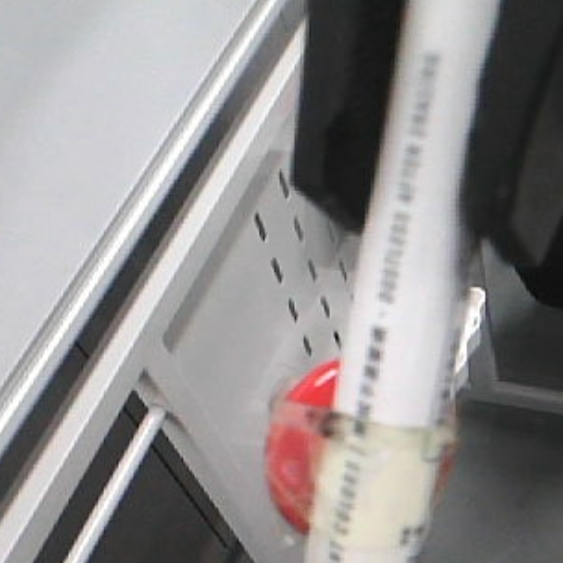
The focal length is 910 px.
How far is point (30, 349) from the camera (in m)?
0.40
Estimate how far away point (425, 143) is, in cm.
9.7
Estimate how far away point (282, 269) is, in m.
0.62
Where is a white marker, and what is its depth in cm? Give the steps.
Location: (380, 463)
Edge pixels: (339, 414), (443, 433)
Apparent size = √((443 − 339)² + (433 − 414)²) = 106 px
Physical size ≈ 1.1 cm
Distance = focal length × physical size ÷ apparent size = 910 × 1.1 ÷ 106 = 9.4 cm
